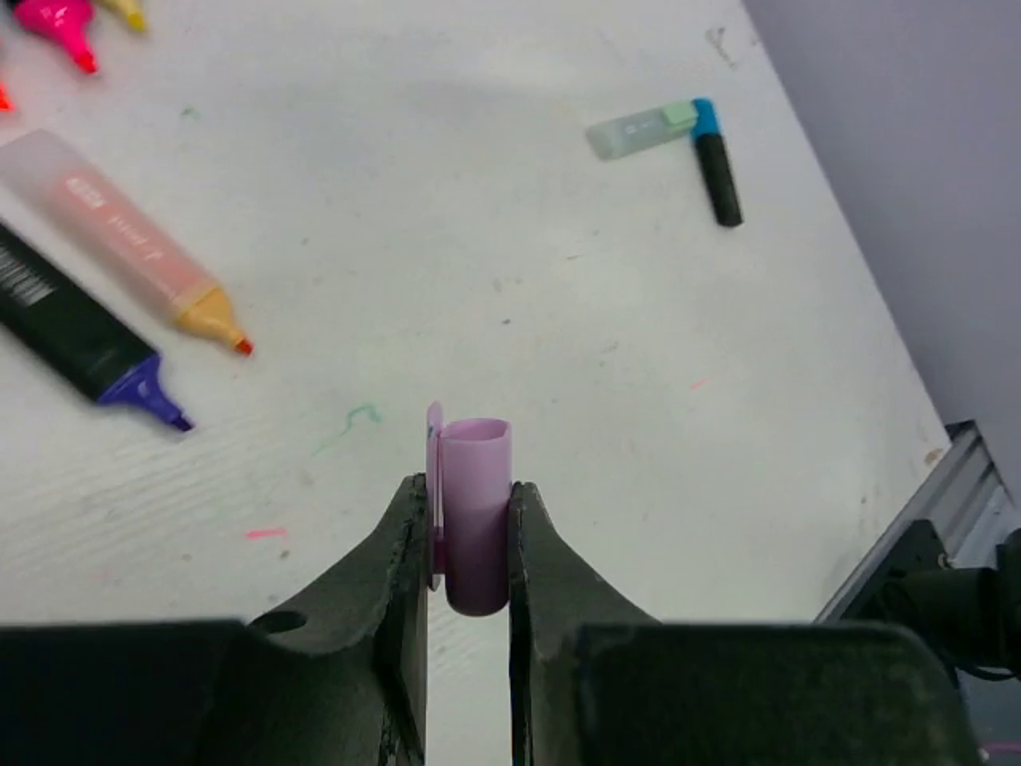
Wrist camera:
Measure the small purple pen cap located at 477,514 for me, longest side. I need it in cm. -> 4.0 cm
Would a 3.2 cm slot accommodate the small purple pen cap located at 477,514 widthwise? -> Yes
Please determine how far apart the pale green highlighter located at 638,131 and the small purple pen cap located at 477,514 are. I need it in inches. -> 15.0 in
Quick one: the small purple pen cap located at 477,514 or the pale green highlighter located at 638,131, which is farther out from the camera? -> The pale green highlighter
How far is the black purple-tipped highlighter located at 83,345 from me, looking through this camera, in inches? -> 7.9 in
